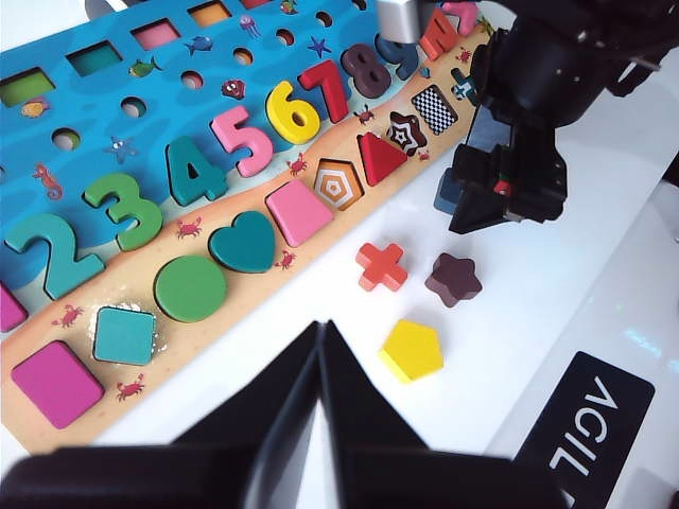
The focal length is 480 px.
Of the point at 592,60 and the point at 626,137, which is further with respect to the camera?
the point at 626,137

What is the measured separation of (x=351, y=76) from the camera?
328mm

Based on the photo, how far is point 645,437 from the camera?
32.5 centimetres

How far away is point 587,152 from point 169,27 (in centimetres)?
33.3

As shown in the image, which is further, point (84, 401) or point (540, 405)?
point (540, 405)

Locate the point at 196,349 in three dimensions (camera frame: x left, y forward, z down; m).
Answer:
(0.075, 0.239, 0.046)

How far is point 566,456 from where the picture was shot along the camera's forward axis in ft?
1.00

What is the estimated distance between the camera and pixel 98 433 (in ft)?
0.70

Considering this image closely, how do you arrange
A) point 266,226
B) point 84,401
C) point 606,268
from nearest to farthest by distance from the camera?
point 84,401, point 266,226, point 606,268

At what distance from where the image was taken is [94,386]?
8.29 inches

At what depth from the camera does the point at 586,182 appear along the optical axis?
386 millimetres

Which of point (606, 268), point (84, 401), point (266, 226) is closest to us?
point (84, 401)

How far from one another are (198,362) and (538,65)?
0.22 meters

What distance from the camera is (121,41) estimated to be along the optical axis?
0.853 feet

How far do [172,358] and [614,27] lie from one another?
0.25 metres

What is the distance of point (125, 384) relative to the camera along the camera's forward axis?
22.1 cm

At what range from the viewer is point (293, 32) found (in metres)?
0.32

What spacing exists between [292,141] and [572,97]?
0.503 feet

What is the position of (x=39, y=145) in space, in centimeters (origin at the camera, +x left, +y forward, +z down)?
(14.7, 23.0, -5.2)

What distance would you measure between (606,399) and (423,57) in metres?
0.28

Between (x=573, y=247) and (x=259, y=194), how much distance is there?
0.23m

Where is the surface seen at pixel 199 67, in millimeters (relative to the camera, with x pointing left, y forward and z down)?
(85, 277, -108)
